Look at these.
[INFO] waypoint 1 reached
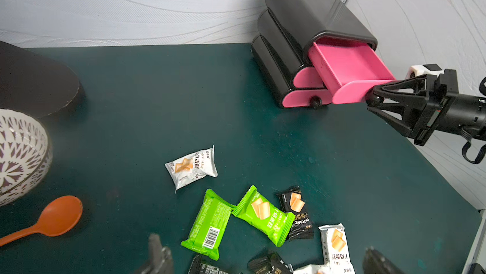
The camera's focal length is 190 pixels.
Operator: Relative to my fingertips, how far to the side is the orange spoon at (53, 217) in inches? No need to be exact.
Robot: Left: 10 in
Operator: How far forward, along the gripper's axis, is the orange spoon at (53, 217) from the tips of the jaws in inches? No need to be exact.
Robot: Approximately 4 in
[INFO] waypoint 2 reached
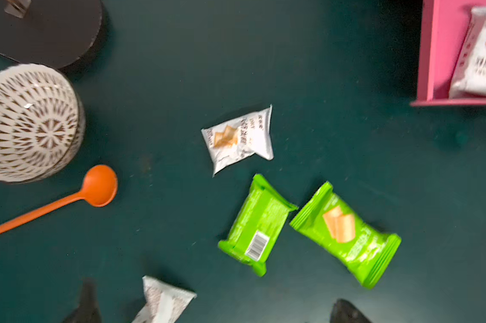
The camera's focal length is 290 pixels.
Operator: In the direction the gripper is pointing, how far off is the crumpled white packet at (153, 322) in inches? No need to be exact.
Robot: Approximately 4 in
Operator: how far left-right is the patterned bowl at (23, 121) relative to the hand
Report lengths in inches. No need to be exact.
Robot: Left: 8 in
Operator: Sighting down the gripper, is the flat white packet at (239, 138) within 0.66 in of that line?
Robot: Nope
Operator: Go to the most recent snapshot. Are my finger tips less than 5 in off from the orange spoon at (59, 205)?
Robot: Nope
